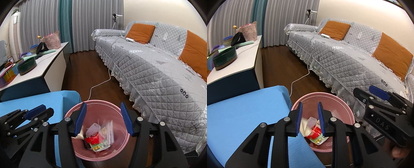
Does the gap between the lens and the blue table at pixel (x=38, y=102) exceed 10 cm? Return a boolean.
true
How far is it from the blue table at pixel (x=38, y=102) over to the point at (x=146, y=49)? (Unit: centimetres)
Somewhere around 83.9 cm.
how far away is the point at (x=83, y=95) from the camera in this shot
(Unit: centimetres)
74.2 cm or so.
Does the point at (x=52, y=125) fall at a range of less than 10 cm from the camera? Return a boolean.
true
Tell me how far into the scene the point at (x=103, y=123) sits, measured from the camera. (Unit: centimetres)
39.7 cm, roughly.
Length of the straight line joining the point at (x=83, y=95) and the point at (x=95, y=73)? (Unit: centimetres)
~40.6 cm
